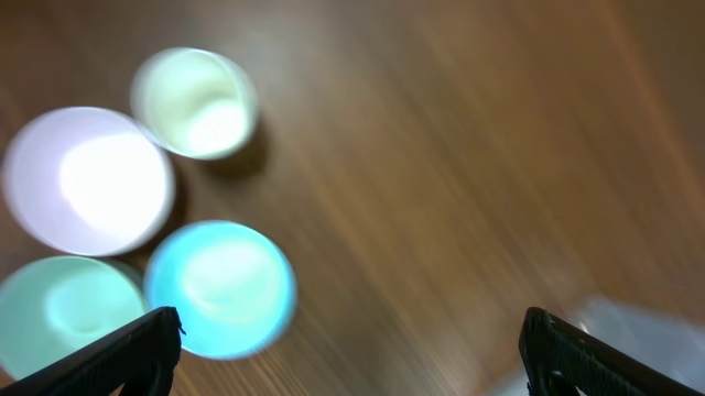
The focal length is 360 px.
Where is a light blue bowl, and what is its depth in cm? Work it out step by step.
Position in the image: (218, 275)
Endpoints: (176, 232), (269, 343)
Size in the image = √((269 - 176)² + (343 - 232)²) = 145 px
True size ≈ 14.3 cm
Distance = focal length · true size / size in the image = 360 · 14.3 / 145 = 35.5 cm
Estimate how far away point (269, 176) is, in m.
0.35
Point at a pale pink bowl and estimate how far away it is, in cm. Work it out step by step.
Position in the image: (89, 177)
Endpoints: (88, 107), (88, 254)
Size in the image = 254 - 107 = 147 px
True size ≈ 13.1 cm
Distance = focal length · true size / size in the image = 360 · 13.1 / 147 = 32.1 cm
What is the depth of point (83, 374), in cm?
6.2
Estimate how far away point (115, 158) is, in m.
0.33
